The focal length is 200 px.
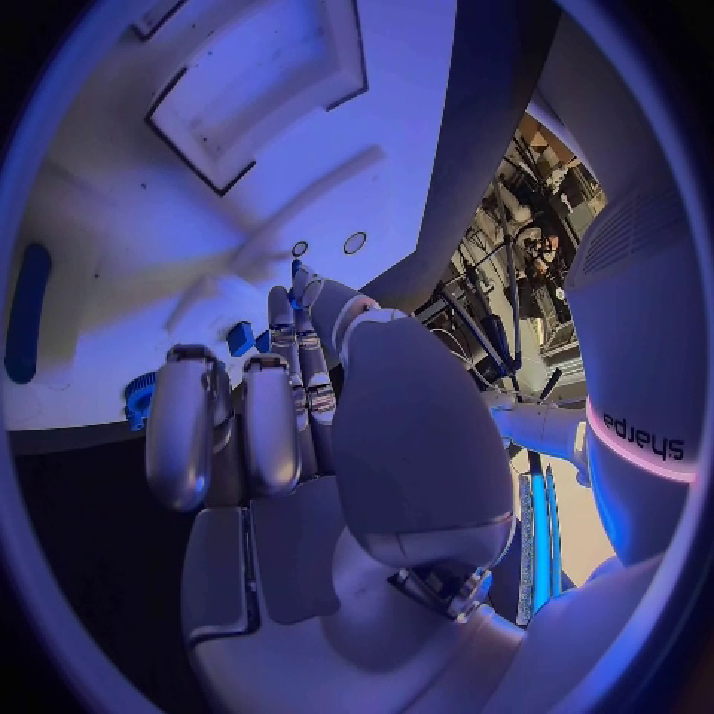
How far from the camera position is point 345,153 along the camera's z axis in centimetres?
9.0

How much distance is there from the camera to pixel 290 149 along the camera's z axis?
7.4cm

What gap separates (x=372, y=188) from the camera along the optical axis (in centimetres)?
11.5

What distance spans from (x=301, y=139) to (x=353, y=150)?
3.3cm

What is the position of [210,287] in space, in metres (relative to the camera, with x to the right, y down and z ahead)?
(-0.094, -0.036, 0.112)

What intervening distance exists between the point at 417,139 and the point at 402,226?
87 millimetres

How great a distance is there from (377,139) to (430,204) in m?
0.118

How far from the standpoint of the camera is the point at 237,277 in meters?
0.121

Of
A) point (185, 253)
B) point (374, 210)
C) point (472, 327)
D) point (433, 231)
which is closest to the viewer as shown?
point (185, 253)

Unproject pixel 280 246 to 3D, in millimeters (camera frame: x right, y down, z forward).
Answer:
(-46, -57, 118)

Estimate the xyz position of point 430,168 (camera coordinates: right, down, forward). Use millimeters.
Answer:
(64, -122, 129)

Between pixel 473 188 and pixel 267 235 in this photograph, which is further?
pixel 473 188

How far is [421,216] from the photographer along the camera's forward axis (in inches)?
7.39

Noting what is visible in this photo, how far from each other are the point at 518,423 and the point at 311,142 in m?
0.574

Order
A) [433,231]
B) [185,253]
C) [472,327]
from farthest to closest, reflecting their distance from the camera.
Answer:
[472,327] > [433,231] > [185,253]

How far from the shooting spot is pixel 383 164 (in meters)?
0.100

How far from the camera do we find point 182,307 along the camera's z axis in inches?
4.23

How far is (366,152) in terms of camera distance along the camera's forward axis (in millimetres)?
95

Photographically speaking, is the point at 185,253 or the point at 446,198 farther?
the point at 446,198

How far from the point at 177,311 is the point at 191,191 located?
7.6 cm

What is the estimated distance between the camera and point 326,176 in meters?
0.098

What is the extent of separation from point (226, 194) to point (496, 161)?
26.0cm

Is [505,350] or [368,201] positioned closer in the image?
[368,201]
